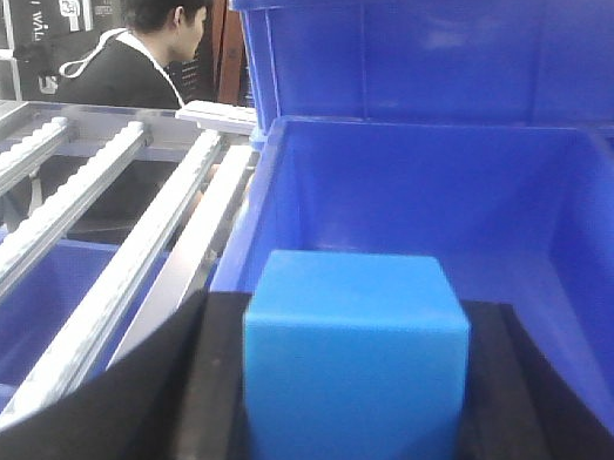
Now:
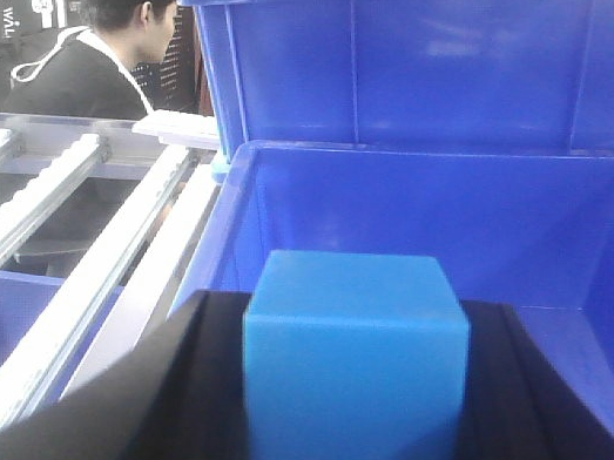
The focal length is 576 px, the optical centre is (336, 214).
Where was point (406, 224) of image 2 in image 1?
[405, 182]
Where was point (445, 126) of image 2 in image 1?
[436, 103]
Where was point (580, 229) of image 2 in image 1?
[543, 185]
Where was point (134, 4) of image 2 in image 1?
[168, 8]
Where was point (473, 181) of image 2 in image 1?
[458, 146]
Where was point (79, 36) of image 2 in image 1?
[119, 37]
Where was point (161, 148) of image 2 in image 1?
[197, 133]
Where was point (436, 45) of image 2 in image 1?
[428, 39]
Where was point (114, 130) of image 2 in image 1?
[155, 118]
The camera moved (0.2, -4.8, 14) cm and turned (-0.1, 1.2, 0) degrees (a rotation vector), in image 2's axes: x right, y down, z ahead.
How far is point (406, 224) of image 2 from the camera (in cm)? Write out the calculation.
Same point in image 1: (405, 182)
Lens distortion: small
Without the rotation = (405, 182) rotated by (0.1, -1.2, 0) degrees = (393, 181)
Shift in y = 181 − 224 = -43 px
Pixels from centre = 181 − 214 = -33 px
Depth = (focal length × move down − pixels from centre × move ahead) / shift = (576 × (-4.8) − (-33) × 14) / (-43) = (-2764.8 − (-462)) / (-43) = -2302.8 / (-43) = 53.6 cm
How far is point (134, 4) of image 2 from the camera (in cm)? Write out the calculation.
Same point in image 1: (168, 8)
Lens distortion: small
Without the rotation = (168, 8) rotated by (0.1, -1.2, 0) degrees = (155, 6)
Shift in x = 155 − 134 = 21 px
Pixels from centre = 155 − 336 = -181 px
Depth = (focal length × move right − pixels from centre × move ahead) / shift = (576 × 0.2 − (-181) × 14) / 21 = (115.2 − (-2534)) / 21 = 2649.2 / 21 = 126.2 cm
